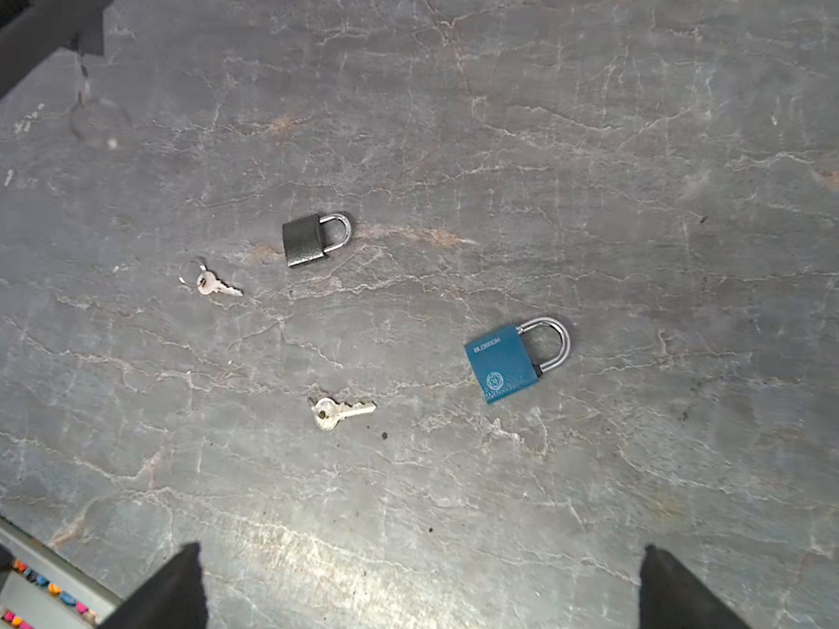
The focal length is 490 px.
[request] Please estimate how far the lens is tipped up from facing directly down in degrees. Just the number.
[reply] 17
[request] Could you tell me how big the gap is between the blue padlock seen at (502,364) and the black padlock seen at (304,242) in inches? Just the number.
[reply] 4.5
